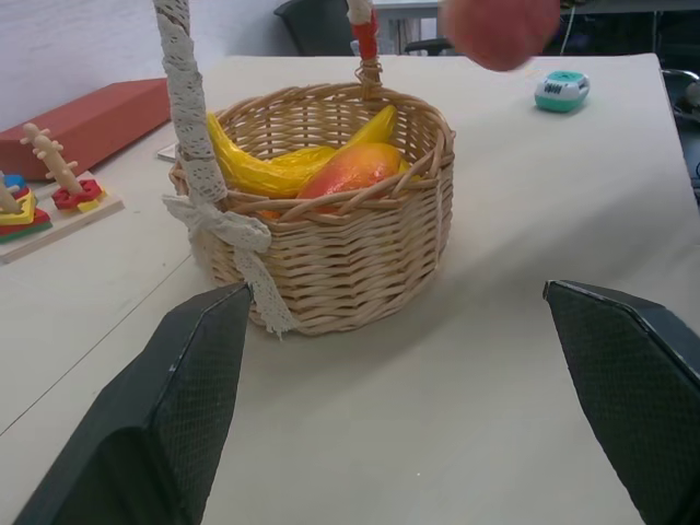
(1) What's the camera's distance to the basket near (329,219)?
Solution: 21.7 cm
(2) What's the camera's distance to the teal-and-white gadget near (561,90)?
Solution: 48.8 cm
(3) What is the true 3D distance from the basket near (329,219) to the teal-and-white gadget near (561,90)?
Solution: 41.0 cm
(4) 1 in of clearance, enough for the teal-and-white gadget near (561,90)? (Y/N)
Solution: N
